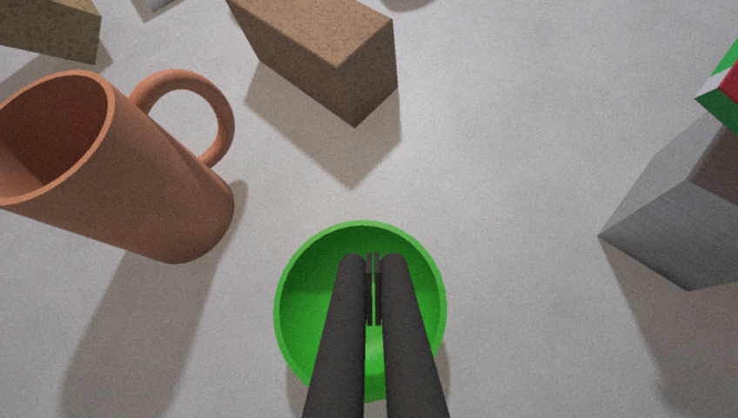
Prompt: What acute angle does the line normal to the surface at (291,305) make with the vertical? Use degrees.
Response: 68 degrees

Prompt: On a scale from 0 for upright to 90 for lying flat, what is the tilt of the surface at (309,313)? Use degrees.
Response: 43 degrees

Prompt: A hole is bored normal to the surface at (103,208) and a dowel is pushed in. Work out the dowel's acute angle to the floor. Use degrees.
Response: 0 degrees

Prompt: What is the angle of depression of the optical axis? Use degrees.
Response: 65 degrees

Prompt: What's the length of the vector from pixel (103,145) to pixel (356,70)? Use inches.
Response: 5.0in

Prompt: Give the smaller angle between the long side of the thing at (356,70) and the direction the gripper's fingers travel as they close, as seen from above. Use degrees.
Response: 44 degrees

